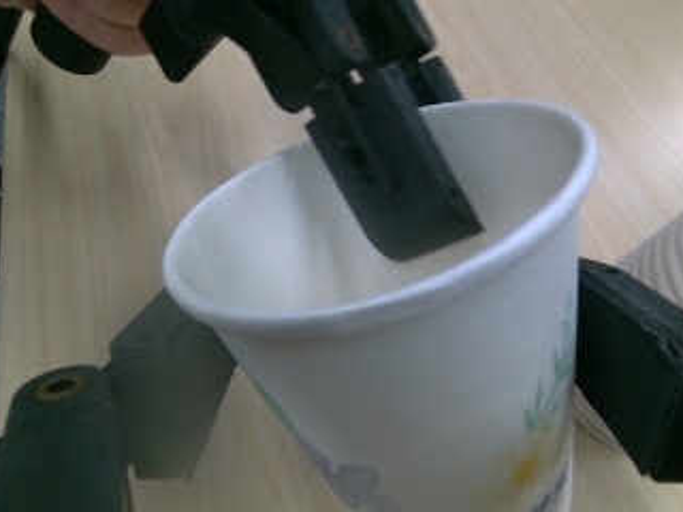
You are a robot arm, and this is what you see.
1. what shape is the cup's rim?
round, like a circle
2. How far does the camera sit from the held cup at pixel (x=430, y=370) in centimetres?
about 5.4 cm
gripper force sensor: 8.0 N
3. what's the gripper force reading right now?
the gripper force reads 8.0 N.
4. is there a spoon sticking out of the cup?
no, there's no spoon in the cup.
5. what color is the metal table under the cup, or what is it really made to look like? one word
wood
